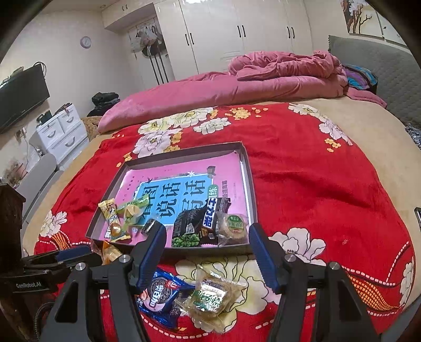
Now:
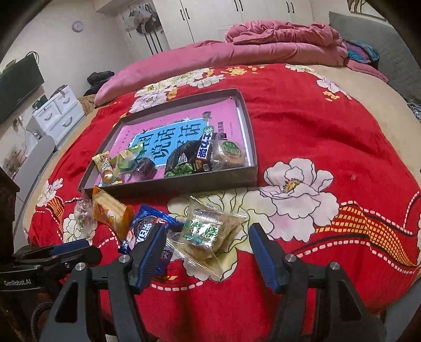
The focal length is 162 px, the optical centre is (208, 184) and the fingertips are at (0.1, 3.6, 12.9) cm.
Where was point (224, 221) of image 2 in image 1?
[227, 290]
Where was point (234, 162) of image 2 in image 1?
[238, 237]
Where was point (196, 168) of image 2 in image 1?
[202, 235]
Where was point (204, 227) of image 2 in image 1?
[210, 297]
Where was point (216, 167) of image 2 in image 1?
[221, 242]
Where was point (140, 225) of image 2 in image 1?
[153, 286]
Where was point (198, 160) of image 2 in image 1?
[204, 228]
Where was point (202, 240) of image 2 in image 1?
[209, 307]
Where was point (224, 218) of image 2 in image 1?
[227, 288]
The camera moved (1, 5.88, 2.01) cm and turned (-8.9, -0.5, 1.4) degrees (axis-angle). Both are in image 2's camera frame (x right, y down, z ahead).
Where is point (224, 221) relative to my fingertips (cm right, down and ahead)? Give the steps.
In image 1: (227, 290)
Lens distortion: too large to triangulate
Depth ≈ 14.6 cm
Right of the camera = (x − centre x) × depth / focal length = (224 − 208) × 14.6 / 162 = 1.4 cm
Down from the camera = (y − centre y) × depth / focal length = (221 − 184) × 14.6 / 162 = 3.3 cm
Offset = (right, down, depth) − fingertips = (1.4, 3.3, 14.6) − (0.1, 3.6, 12.9) = (1.3, -0.3, 1.7) cm
Would closing now pinch that exact spot? no
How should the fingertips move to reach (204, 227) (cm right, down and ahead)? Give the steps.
In image 1: (210, 297)
Lens distortion: too large to triangulate
Depth ≈ 13.9 cm
Right of the camera = (x − centre x) × depth / focal length = (204 − 208) × 13.9 / 162 = -0.3 cm
Down from the camera = (y − centre y) × depth / focal length = (227 − 184) × 13.9 / 162 = 3.7 cm
Offset = (right, down, depth) − fingertips = (-0.3, 3.7, 13.9) − (0.1, 3.6, 12.9) = (-0.4, 0.1, 1.0) cm
Would closing now pinch that exact spot? maybe
